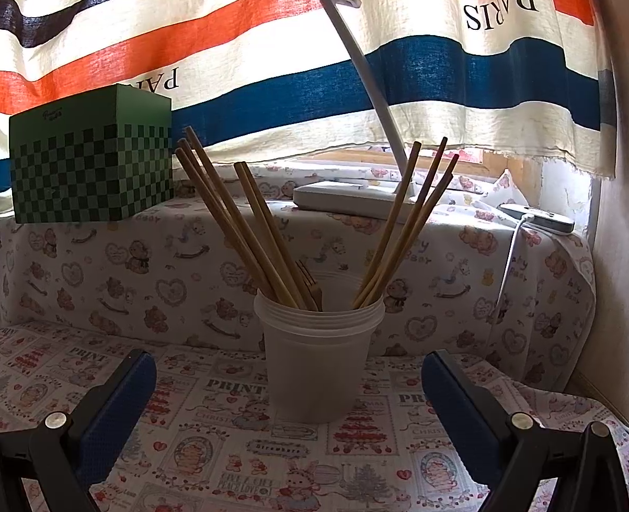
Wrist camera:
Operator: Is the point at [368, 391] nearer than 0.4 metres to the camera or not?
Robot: Yes.
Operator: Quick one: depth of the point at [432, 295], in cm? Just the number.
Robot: 31.0
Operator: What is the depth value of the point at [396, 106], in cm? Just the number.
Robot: 29.0
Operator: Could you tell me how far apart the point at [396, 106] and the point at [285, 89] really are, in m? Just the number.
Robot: 0.145
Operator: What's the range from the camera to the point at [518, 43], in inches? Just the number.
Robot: 8.2
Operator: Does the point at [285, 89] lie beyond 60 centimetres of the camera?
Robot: No.
